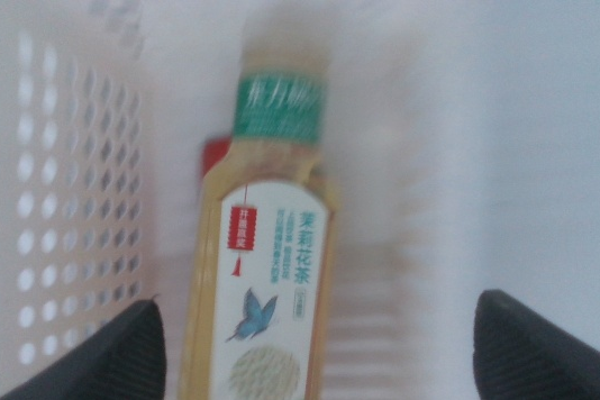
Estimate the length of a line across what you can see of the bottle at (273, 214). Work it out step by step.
Actual span ≈ 6.1 cm
Edge pixels: (201, 208), (335, 220)
Span in pixels = √((335 − 201)² + (220 − 208)²) = 135 px
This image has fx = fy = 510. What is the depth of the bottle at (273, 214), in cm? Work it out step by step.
Depth = focal length × actual span ÷ span in pixels = 510 × 6.1 ÷ 135 = 23.0 cm
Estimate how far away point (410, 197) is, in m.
0.309
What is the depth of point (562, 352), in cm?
8.6
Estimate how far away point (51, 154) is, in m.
0.215
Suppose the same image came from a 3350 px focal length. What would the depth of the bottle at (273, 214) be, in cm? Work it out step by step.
Depth = focal length × actual span ÷ span in pixels = 3350 × 6.1 ÷ 135 = 151.4 cm
